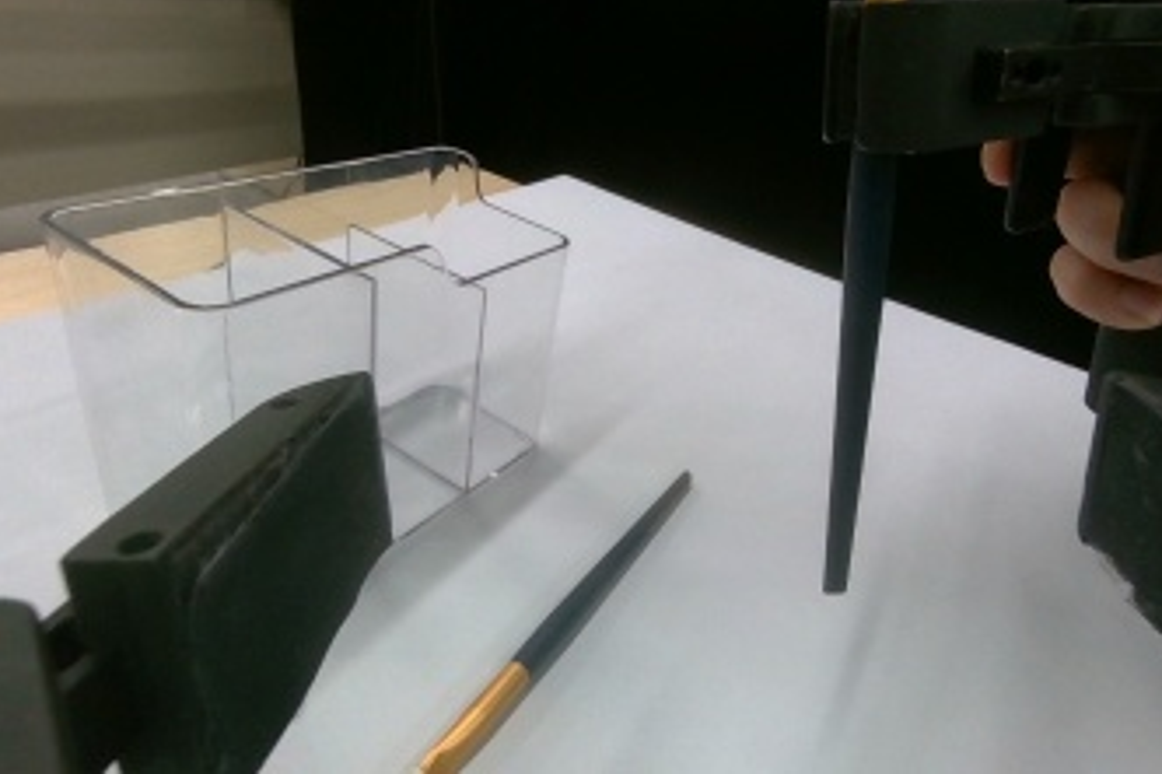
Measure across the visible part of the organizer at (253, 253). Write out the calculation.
Actual size ≈ 13.0 cm
Opposite edges: (81, 392), (554, 318)
Size in the image = √((554 - 81)² + (392 - 318)²) = 479 px
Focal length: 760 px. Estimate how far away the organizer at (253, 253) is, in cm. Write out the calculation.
Depth = focal length × actual size / size in the image = 760 × 13.0 / 479 = 20.6 cm
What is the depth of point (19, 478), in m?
0.229
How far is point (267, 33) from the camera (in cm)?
157.6
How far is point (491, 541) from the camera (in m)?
0.246
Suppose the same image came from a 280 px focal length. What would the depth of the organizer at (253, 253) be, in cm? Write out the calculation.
Depth = focal length × actual size / size in the image = 280 × 13.0 / 479 = 7.6 cm
